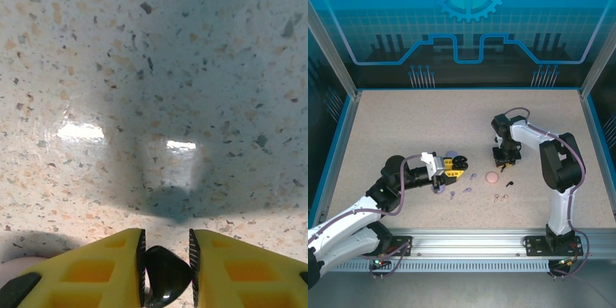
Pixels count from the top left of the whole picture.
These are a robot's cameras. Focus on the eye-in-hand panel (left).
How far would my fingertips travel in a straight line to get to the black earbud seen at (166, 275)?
Approximately 1.0 centimeters.
